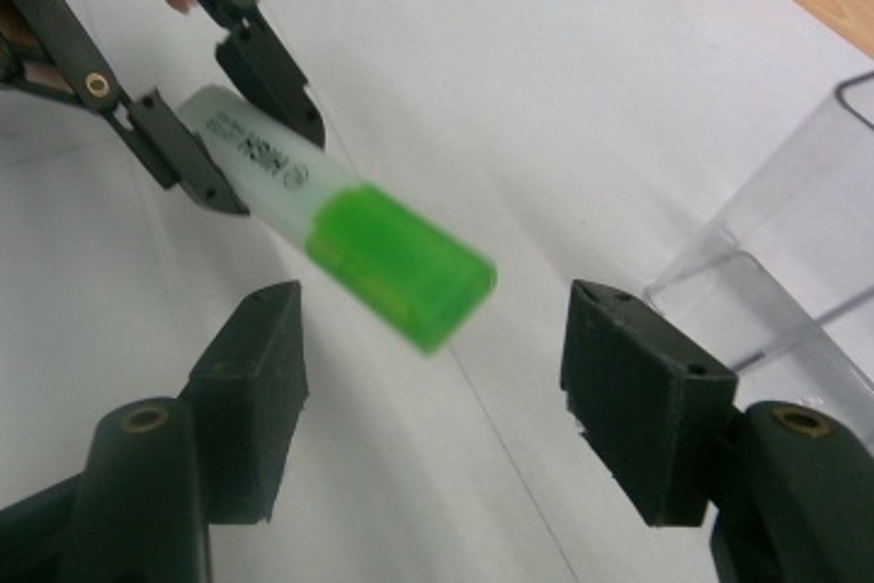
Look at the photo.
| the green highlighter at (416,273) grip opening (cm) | 2.4 |
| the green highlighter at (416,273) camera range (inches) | 4.6 |
